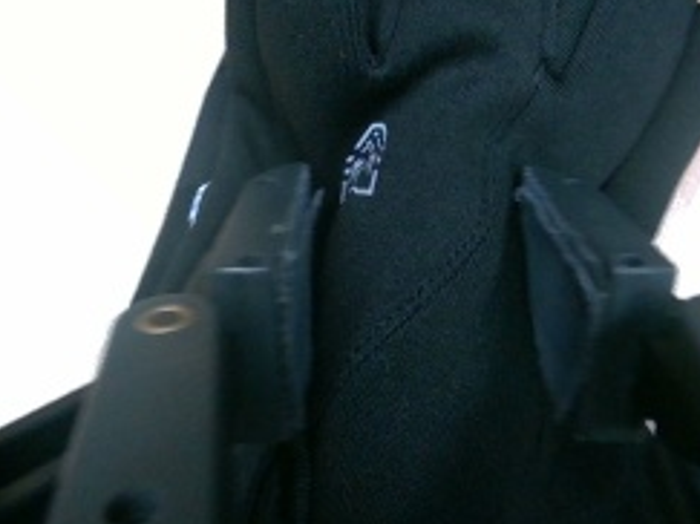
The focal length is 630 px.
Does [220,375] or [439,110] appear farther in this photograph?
[439,110]

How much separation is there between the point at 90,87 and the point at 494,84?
0.076 metres

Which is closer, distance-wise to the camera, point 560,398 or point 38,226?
point 560,398

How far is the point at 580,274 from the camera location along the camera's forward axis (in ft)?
0.256

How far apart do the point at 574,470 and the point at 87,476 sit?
68mm

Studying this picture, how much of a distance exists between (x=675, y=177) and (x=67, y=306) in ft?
0.368

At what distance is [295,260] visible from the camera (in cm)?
8.2

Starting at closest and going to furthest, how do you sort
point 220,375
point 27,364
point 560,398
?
point 220,375 < point 560,398 < point 27,364

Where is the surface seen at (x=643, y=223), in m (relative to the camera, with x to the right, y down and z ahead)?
(0.052, -0.007, 0.108)

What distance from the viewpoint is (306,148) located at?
4.15 inches

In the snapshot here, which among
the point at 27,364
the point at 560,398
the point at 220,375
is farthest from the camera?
the point at 27,364

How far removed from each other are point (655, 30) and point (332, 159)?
61 mm

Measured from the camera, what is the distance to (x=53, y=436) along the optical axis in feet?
0.230

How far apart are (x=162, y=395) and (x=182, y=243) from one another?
49mm

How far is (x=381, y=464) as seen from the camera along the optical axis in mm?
91

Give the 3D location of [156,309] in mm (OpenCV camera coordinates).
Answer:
(-22, 5, 74)

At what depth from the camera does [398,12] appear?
0.337 ft

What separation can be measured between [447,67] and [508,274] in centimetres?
3.5

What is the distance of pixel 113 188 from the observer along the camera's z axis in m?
0.116

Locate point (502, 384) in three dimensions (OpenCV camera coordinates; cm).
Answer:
(2.3, 1.8, 9.4)

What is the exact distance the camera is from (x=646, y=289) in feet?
0.242

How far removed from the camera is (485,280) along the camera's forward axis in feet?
0.313

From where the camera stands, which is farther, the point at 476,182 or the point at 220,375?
the point at 476,182
